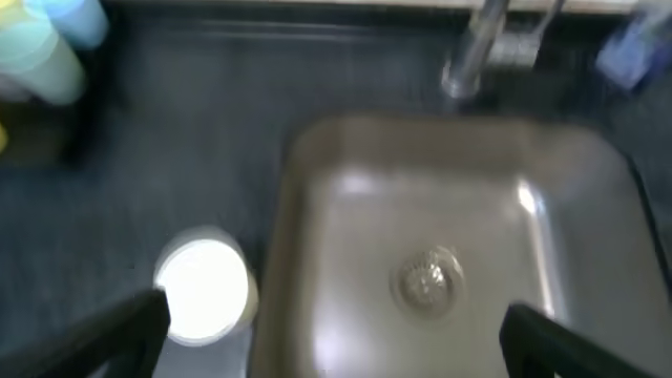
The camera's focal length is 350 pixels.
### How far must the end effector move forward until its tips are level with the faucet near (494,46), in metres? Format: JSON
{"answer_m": 0.362}

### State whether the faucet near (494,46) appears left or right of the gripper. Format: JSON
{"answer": "right"}

